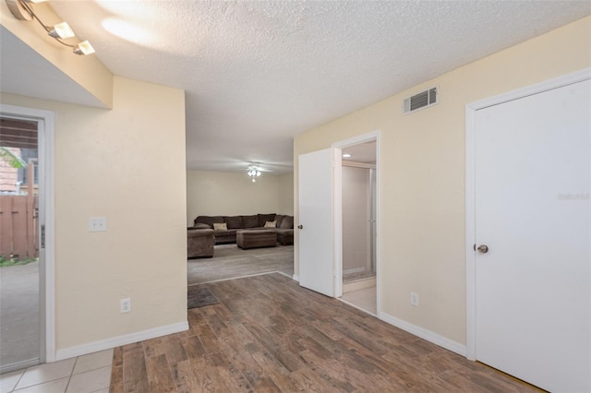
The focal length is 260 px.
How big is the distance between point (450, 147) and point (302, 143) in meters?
2.41

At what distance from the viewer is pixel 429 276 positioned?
7.89 ft

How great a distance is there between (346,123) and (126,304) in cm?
314

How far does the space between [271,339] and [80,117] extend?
2.64 metres

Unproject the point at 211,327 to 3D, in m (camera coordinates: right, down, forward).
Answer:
(-0.88, 1.38, 2.68)

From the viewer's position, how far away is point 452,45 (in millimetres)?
1864

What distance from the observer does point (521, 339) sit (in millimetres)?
1838

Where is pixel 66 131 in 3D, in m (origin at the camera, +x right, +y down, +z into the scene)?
(-1.96, -0.56, 2.19)

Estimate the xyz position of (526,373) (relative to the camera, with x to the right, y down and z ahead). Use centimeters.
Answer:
(164, 125, 181)

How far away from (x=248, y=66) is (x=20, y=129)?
76.8 inches

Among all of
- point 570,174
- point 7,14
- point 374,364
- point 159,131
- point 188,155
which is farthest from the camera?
point 188,155

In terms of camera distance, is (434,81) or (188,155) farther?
(188,155)

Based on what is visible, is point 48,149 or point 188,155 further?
point 188,155

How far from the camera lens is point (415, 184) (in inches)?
101

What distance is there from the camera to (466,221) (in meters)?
2.13

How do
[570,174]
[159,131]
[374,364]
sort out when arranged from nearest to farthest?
[570,174] → [374,364] → [159,131]

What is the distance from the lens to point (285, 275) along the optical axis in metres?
4.64

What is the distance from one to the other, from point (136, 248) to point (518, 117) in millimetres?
3361

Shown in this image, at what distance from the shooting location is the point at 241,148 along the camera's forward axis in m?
5.44

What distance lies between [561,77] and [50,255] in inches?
158

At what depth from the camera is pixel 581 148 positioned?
1.61m

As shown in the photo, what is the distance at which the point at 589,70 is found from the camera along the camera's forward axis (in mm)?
1562

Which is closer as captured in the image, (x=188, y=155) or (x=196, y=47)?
(x=196, y=47)
